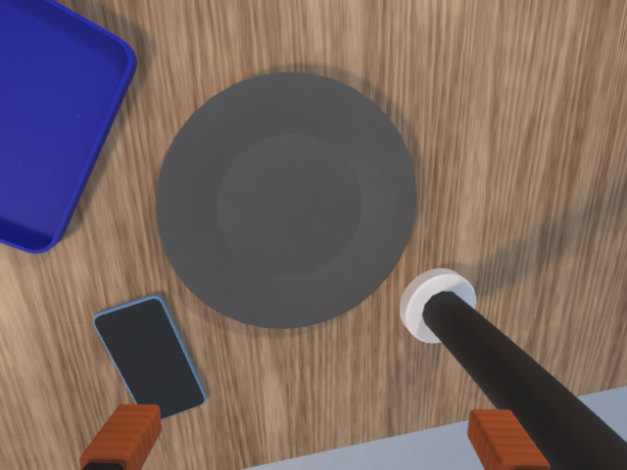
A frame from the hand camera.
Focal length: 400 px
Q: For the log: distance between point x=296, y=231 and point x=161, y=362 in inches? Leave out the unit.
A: 7.8
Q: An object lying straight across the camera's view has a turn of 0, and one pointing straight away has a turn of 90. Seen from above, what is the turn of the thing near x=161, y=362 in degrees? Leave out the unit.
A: 75
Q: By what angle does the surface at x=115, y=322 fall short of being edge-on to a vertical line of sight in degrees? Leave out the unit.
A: 90
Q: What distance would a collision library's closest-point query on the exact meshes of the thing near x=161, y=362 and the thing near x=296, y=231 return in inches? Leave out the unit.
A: 1.3
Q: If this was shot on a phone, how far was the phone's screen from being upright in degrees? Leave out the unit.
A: 68
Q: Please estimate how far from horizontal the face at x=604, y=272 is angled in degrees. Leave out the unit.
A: 0
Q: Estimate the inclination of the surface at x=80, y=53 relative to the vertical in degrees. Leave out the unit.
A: 90
